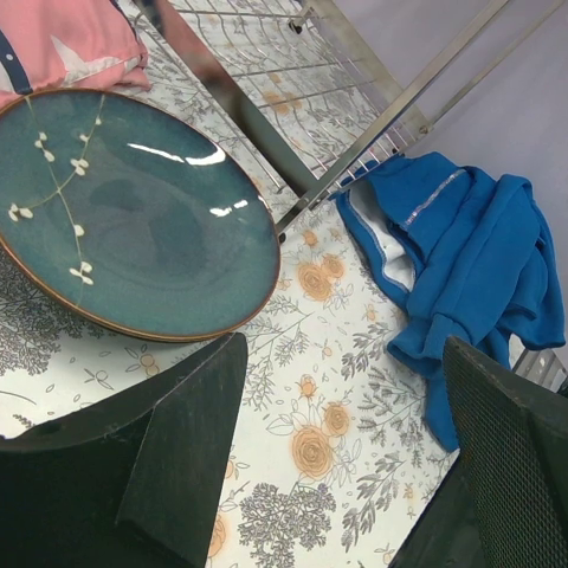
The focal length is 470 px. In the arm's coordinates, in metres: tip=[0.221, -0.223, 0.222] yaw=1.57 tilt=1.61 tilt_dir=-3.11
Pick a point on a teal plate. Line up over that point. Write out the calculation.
Teal plate: at (133, 219)
Going straight down, the gripper lands at: (113, 499)
Offset right in the picture ≈ -0.057 m (as if seen from straight overhead; perspective puts the point's pixel right of the landing spot)
Offset up in the picture ≈ 0.180 m
Picture right, in the arm's axes = (cos(yaw), sin(yaw)) = (cos(1.57), sin(1.57)) = (0.001, 1.000)
Picture up, in the arm's axes = (-sin(yaw), cos(yaw)) = (-1.000, 0.001)
Move = offset right * picture right + offset up * picture up = -0.057 * (0.001, 1.000) + 0.180 * (-1.000, 0.001) = (-0.180, -0.057) m
Target = tip + move = (0.221, -0.223) + (-0.180, -0.057) = (0.041, -0.280) m
Length of the move = sqrt((-0.180)^2 + (-0.057)^2) = 0.189 m
Lined up to begin with (within 0.02 m)? 0.189 >= 0.02, so no
